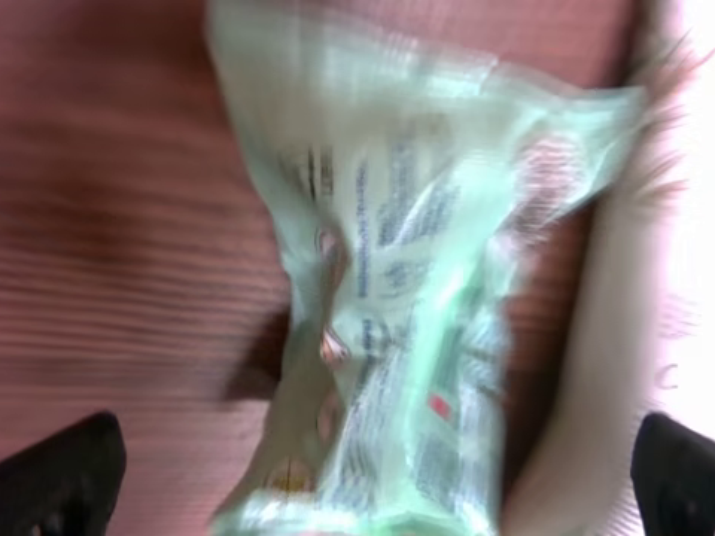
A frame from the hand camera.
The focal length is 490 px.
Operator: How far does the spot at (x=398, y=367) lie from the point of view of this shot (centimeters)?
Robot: Around 10.3 cm.
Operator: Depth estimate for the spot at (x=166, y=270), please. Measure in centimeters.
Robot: About 11.9 cm from the camera.
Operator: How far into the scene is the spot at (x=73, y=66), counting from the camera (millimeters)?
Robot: Roughly 99 mm.
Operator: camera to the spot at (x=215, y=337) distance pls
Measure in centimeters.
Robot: It's about 12.8 cm away.
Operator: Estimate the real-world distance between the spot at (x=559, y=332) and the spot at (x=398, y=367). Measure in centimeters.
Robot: Close to 6.4 cm.
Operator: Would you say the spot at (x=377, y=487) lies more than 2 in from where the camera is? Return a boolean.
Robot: true
